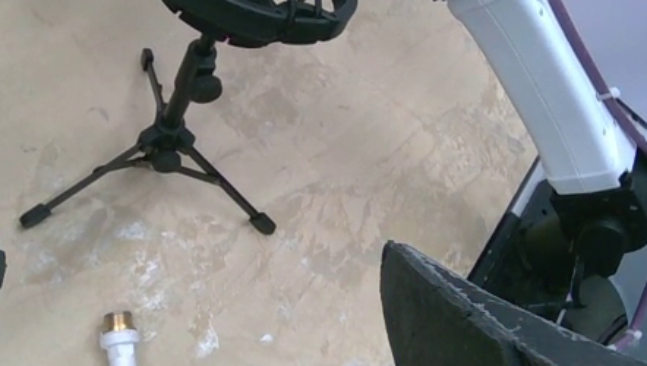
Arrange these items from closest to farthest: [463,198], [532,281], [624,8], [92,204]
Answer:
[92,204]
[532,281]
[463,198]
[624,8]

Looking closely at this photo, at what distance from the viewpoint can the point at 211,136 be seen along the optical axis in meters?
0.550

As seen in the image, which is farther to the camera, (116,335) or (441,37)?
(441,37)

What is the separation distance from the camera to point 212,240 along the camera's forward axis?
1.659 ft

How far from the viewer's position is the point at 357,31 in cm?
69.9

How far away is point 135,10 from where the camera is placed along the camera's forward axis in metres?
0.575

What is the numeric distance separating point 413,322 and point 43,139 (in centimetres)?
42.7

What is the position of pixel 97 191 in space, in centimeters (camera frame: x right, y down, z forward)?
(-17.9, 0.7, 47.9)

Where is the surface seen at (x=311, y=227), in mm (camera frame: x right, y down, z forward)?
(-13, 38, 555)

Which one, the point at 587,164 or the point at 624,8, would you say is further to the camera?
the point at 624,8

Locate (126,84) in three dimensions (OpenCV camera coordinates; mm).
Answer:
(-174, -87, 535)

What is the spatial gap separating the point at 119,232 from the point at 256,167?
0.140 metres

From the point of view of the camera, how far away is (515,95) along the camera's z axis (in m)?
0.488

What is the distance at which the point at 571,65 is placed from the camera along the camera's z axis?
0.466 metres

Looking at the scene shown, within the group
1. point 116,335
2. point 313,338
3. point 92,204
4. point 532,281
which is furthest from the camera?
point 532,281

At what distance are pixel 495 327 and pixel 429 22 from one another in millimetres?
703

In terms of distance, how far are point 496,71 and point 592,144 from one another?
0.286ft

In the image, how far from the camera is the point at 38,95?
49.1cm

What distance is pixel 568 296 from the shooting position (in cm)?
59.6

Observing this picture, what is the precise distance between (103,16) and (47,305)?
0.275 metres

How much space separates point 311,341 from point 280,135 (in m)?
0.189

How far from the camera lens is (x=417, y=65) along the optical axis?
71.6cm

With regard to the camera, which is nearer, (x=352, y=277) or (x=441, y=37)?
(x=352, y=277)
